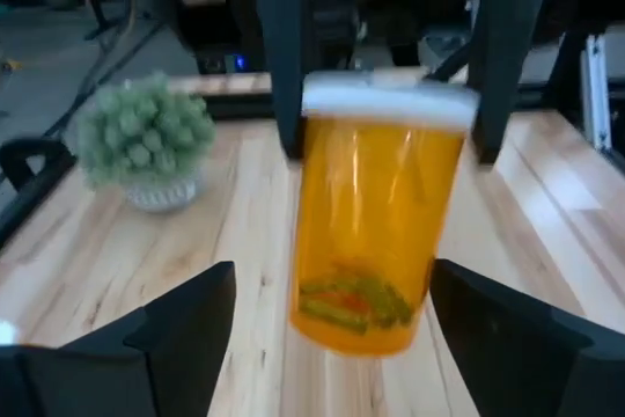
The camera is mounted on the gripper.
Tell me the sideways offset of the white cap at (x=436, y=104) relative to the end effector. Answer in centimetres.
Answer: right by 2.0 cm
